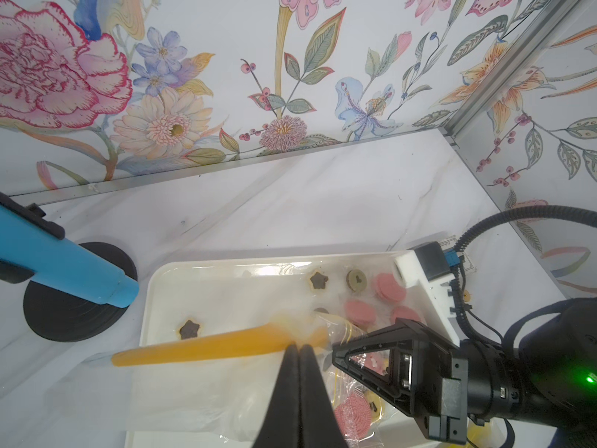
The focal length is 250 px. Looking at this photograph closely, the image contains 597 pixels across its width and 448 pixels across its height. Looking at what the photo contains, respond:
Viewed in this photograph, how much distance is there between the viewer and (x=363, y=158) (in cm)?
51.1

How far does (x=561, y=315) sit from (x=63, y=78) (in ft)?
1.65

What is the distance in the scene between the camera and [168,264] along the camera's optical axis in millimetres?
325

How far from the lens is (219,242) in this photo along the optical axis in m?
0.38

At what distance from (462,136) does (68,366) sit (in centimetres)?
84.8

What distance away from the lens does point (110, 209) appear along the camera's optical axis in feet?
1.20

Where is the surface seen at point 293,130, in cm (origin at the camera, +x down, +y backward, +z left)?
(-16.1, -45.9, 0.8)

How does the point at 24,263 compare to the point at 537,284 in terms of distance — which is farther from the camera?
the point at 537,284

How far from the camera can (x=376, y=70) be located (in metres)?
0.41

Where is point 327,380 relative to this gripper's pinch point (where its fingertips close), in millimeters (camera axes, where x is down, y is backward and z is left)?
(100, -162, -28)

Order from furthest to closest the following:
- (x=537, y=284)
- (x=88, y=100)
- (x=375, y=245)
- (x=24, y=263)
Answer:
(x=537, y=284) → (x=375, y=245) → (x=88, y=100) → (x=24, y=263)

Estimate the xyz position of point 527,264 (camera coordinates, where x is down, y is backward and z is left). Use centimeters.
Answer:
(7.2, -47.0, -43.2)

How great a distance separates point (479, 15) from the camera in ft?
1.29

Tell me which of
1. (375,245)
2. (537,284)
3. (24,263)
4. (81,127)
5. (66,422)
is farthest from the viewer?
(537,284)

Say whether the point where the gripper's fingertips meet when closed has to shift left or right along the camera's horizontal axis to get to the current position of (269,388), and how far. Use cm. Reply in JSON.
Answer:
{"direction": "left", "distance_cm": 2.5}

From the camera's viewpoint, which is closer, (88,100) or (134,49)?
(134,49)

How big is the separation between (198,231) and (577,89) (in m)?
0.69

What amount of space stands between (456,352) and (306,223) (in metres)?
0.26

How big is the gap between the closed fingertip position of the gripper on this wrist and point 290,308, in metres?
0.26

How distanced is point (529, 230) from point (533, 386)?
19.39 inches

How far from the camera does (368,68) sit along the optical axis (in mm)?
404

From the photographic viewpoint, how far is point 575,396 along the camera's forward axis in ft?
0.55

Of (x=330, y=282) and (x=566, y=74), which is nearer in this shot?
(x=330, y=282)

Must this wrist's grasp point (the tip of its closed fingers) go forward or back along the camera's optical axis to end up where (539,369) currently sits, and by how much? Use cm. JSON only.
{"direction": "forward", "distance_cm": 9.1}

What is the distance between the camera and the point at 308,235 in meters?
0.41

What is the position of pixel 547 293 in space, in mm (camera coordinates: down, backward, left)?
(117, -449, -448)

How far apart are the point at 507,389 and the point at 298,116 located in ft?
1.37
